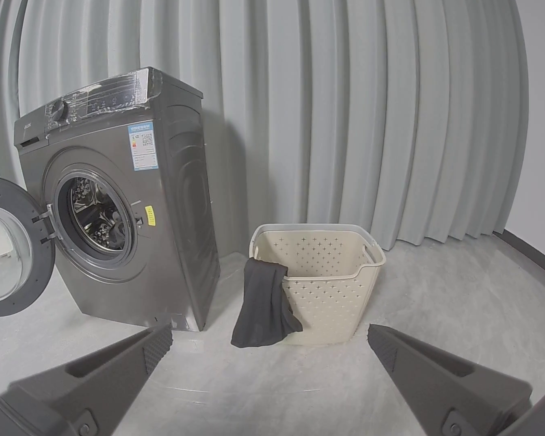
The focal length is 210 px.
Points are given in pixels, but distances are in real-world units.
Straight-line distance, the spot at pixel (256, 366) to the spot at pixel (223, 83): 115.7 centimeters.
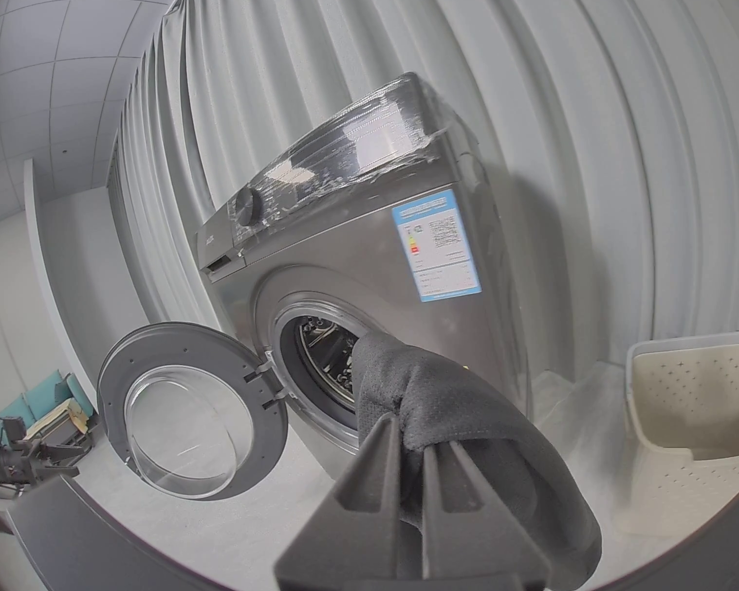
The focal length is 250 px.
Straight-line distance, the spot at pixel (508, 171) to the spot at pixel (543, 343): 60.4 centimeters.
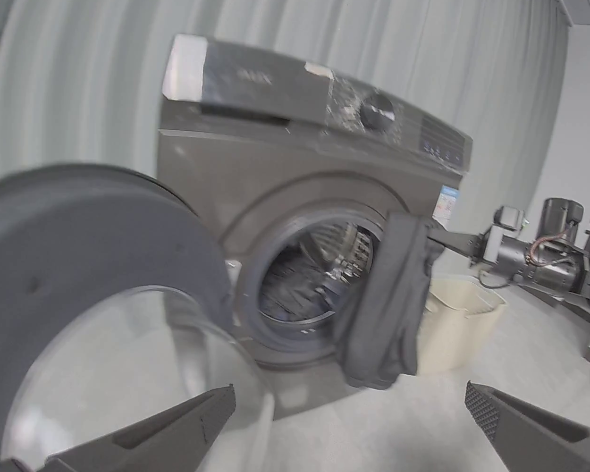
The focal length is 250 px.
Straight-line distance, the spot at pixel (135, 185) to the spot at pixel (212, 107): 18.7 centimeters.
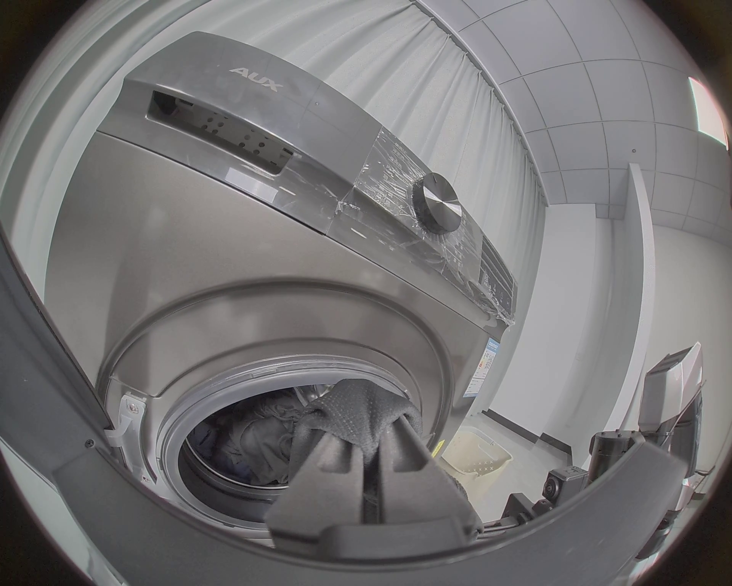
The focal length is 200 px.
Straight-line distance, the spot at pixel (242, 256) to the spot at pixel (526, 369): 260.7 centimeters.
